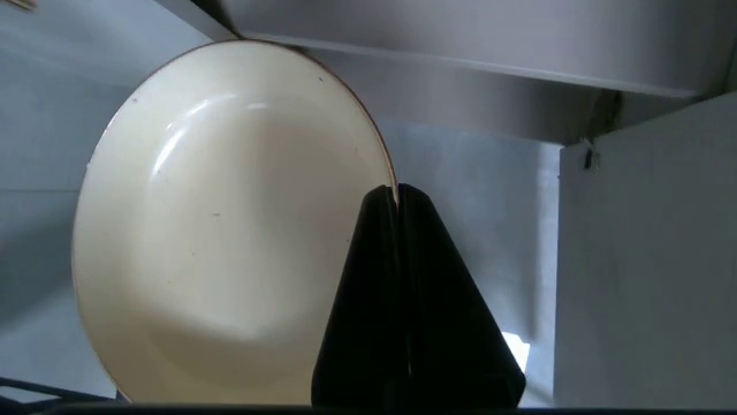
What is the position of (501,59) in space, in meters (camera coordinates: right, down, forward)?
(0.110, -0.118, 0.305)

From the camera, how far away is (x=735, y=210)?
0.26 m

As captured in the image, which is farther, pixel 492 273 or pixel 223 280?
pixel 492 273

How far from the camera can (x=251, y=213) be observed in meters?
0.18

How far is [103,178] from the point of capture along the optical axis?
162mm

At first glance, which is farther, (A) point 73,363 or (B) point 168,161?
(A) point 73,363

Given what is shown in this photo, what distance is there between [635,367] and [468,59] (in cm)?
34.8

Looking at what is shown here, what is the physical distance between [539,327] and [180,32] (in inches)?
28.65

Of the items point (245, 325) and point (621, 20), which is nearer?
point (245, 325)

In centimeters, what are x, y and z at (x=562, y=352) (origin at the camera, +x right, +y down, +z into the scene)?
(30.4, 22.8, 57.7)

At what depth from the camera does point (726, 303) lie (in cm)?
26.3

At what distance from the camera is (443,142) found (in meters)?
0.72

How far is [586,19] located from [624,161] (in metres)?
0.18

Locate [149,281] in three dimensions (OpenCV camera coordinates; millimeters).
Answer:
(-97, 35, 169)

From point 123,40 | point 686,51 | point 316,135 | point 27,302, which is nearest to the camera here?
point 316,135

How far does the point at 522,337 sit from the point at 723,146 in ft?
1.77

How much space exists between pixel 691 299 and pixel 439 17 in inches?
11.96

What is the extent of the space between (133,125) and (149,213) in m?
0.04

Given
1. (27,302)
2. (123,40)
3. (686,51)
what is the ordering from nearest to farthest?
(686,51)
(123,40)
(27,302)

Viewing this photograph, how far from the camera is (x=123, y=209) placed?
169 mm

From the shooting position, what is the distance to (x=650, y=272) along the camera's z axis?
35.5 centimetres

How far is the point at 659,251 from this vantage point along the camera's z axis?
1.118 ft

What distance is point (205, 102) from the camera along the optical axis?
0.17m
